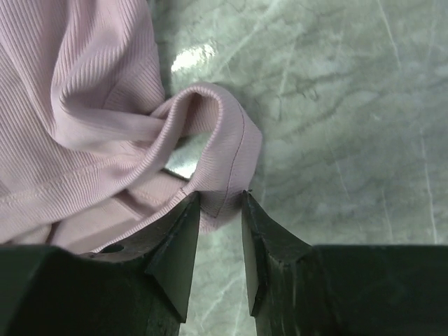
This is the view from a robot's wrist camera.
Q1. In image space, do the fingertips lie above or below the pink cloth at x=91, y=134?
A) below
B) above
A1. A

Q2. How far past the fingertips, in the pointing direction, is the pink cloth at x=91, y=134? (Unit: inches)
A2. 0.7 inches

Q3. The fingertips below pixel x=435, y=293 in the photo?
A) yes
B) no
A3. B

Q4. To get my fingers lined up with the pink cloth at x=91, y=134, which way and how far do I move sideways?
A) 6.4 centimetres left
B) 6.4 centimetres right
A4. A

